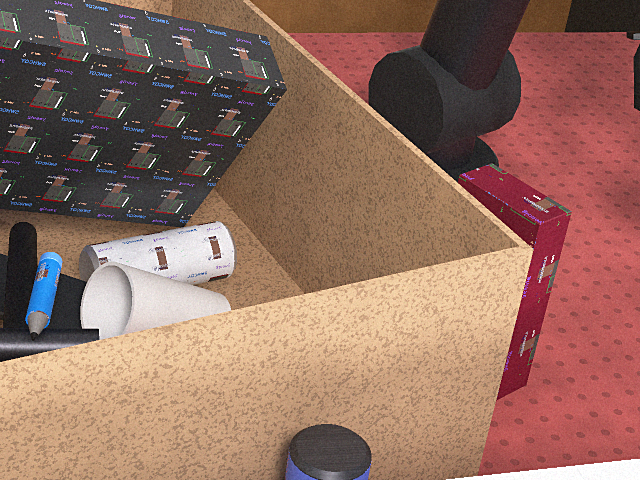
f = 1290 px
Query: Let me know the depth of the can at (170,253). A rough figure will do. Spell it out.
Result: Forty-five inches
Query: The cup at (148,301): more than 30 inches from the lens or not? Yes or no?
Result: Yes
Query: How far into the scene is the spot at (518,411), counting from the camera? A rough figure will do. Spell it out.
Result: Forty-three inches
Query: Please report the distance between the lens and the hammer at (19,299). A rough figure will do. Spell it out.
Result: Thirty-eight inches
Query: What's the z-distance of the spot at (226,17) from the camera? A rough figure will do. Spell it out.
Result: Forty-eight inches
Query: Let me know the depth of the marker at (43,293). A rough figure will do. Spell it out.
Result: Thirty-six inches
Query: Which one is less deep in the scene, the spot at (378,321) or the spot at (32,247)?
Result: The spot at (378,321)
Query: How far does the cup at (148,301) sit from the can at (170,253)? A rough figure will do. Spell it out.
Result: Five inches
